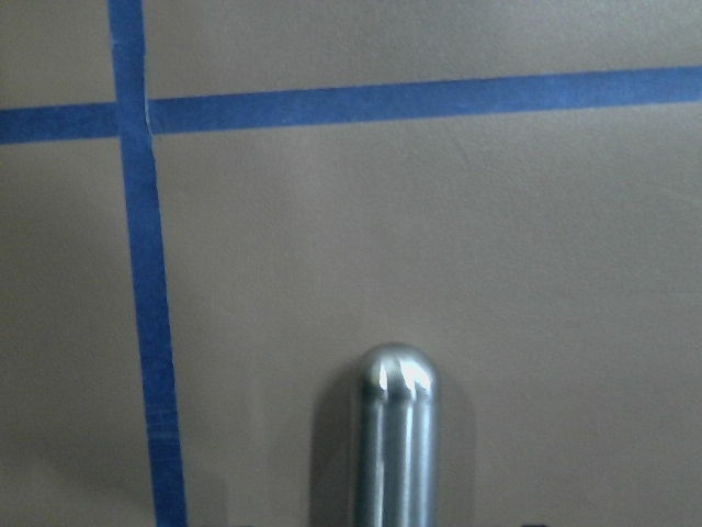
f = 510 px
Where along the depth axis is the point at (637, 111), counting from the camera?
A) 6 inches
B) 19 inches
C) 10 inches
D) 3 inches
A) 6 inches
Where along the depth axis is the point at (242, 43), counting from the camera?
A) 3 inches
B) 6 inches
B) 6 inches
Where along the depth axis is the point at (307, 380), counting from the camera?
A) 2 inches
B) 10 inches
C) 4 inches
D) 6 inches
D) 6 inches
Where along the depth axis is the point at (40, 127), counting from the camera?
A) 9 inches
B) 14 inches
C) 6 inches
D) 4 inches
C) 6 inches
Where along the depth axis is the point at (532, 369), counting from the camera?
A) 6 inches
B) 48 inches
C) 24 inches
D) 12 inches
A) 6 inches
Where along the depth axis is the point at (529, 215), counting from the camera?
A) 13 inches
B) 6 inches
B) 6 inches
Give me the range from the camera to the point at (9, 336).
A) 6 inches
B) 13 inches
A) 6 inches
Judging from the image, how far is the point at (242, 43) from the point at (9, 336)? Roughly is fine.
4 inches
